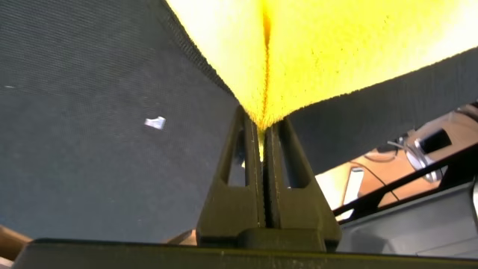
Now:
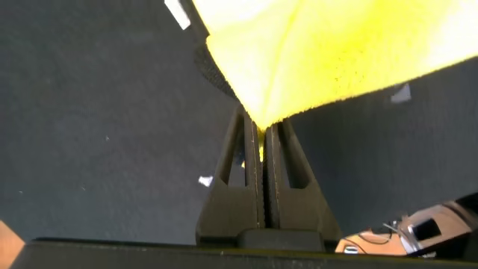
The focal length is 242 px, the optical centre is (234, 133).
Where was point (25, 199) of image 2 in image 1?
out of view
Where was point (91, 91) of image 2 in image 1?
out of view
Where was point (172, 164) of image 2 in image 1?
[106, 108]
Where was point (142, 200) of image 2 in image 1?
[87, 156]
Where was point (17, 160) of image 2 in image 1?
out of view
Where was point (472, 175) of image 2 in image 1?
out of view
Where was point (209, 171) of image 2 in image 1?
[155, 110]
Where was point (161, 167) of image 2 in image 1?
[94, 113]
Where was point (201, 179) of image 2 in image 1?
[148, 122]
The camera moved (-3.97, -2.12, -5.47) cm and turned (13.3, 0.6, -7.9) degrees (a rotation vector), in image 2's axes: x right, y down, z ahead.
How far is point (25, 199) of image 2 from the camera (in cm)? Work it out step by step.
Match in image 1: out of view, so can't triangulate
Depth by eye: about 26.4 cm
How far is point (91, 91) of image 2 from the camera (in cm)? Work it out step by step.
Match in image 1: out of view, so can't triangulate
Depth by eye: about 21.9 cm
